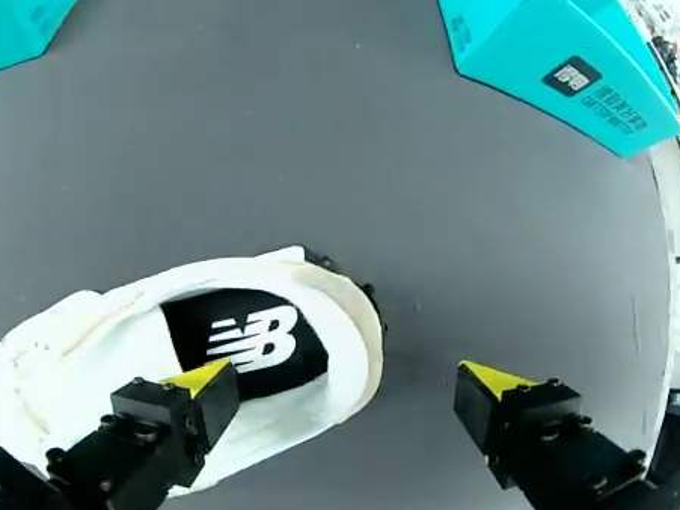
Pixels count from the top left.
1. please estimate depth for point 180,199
190 mm.
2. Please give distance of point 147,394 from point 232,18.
287 mm.
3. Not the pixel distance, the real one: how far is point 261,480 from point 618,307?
455 mm.
